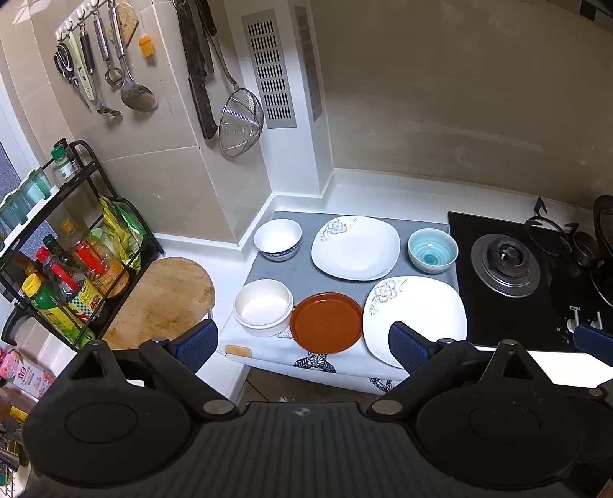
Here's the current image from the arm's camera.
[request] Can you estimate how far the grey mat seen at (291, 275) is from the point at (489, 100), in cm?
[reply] It's about 69.7 cm.
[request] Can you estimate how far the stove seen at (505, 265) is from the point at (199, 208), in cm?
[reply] It's about 74.0 cm.
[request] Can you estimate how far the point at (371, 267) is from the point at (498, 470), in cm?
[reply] It's about 63.7 cm.
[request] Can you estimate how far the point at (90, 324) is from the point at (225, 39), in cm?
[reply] It's about 76.3 cm.
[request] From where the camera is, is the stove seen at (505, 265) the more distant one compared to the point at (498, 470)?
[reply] Yep.
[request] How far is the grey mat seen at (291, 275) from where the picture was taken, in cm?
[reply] The depth is 68.5 cm.
